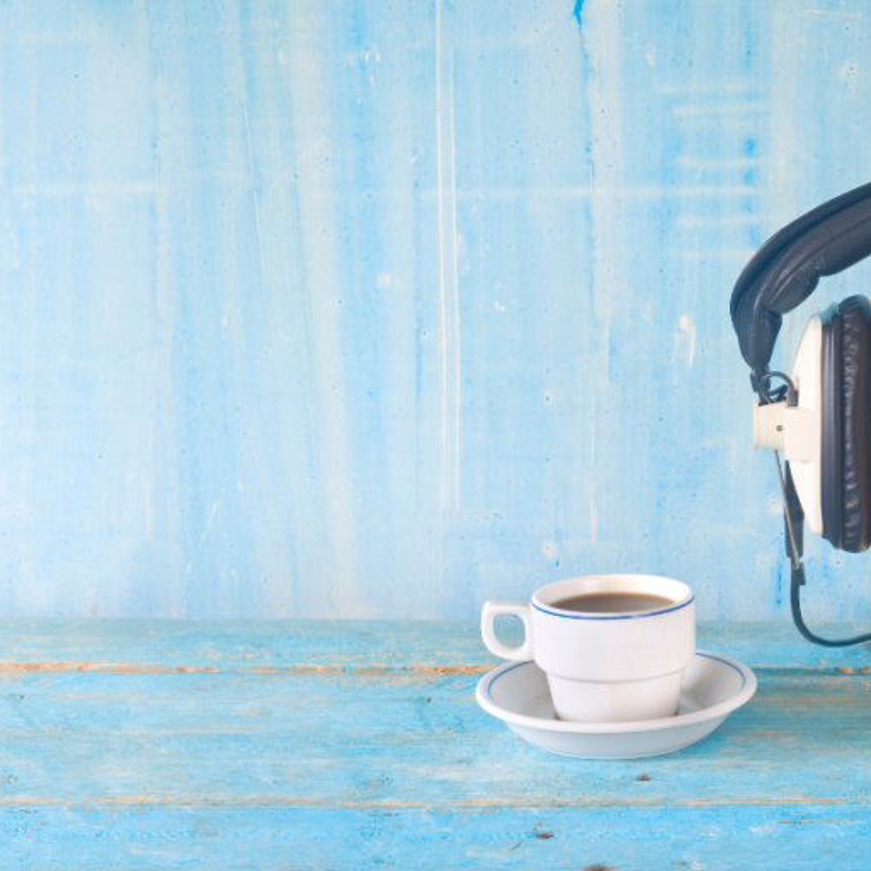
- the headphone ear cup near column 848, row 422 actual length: 10.4 cm
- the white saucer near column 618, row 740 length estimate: 11.4 cm
